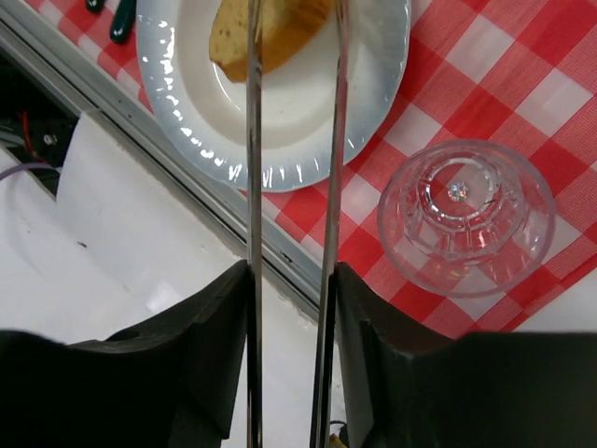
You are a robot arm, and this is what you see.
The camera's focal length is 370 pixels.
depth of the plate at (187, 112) Approximately 289 mm.
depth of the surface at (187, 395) Approximately 69 mm.
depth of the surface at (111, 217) Approximately 404 mm.
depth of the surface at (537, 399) Approximately 30 mm.
